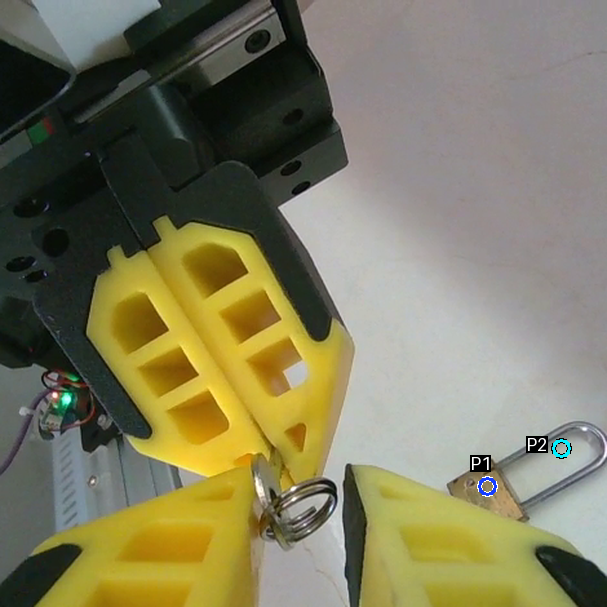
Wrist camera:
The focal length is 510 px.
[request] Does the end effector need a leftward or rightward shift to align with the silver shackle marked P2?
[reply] right
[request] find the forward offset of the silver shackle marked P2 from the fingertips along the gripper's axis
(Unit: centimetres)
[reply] 11.3
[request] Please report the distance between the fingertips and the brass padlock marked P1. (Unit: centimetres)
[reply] 17.4
